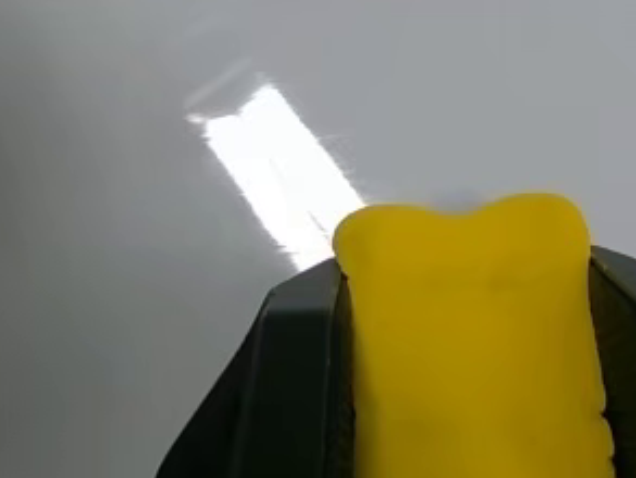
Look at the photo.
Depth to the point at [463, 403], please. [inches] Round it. 3 inches
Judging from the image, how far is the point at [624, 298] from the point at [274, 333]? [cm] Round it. 3 centimeters
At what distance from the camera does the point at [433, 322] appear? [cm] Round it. 9 centimeters
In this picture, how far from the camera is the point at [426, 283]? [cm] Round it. 9 centimeters
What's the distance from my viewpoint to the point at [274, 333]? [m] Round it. 0.08 meters
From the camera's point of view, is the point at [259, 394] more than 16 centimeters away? No
